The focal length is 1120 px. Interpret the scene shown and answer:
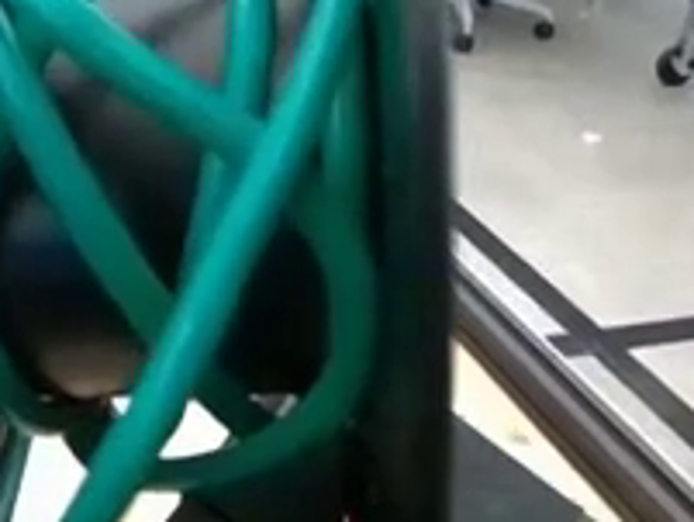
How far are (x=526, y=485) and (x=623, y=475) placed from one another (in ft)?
1.24

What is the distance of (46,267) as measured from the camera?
0.307 feet

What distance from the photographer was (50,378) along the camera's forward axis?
100 mm

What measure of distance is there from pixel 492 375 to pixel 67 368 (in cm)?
42.5

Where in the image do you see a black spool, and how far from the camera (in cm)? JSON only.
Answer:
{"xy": [1, 178], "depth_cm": 9.0}

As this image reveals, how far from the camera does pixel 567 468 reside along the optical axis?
462 millimetres

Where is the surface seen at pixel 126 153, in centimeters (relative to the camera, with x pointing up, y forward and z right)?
(0.9, 9.2, -1.9)

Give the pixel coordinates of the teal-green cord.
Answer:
(174,108)

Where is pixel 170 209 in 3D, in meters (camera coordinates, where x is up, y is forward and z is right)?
(0.004, 0.092, -0.015)

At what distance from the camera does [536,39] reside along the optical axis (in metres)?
3.69

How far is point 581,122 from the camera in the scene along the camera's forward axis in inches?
120.13

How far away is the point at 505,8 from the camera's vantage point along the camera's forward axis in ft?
12.86

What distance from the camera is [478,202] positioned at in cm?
254.3

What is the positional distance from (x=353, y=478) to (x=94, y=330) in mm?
27

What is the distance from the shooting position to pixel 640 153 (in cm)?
289.4
